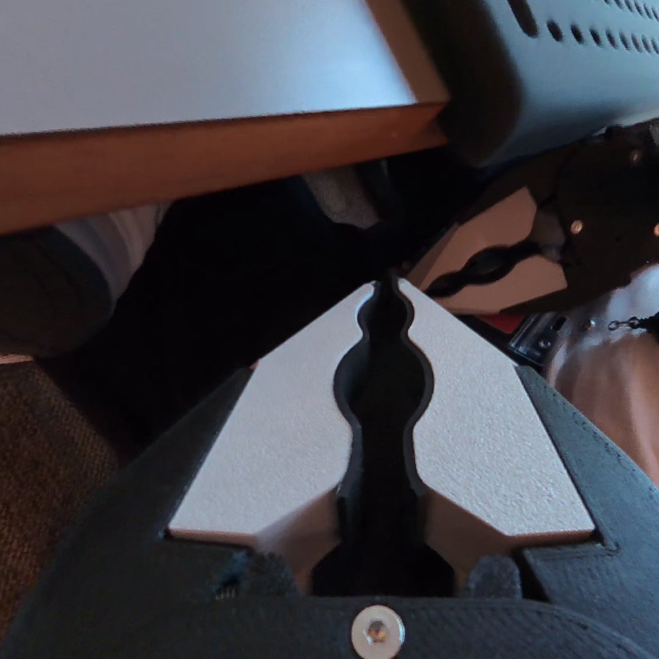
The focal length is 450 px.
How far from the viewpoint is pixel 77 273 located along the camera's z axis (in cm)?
15.2

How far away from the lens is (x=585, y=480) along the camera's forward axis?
0.218 ft

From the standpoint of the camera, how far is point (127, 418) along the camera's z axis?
0.945ft

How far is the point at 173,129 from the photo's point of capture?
0.083 m

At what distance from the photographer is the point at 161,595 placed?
6.2 centimetres

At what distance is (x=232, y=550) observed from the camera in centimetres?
6.6

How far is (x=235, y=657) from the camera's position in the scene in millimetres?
51

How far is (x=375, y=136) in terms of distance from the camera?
128 mm

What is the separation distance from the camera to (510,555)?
0.196 ft
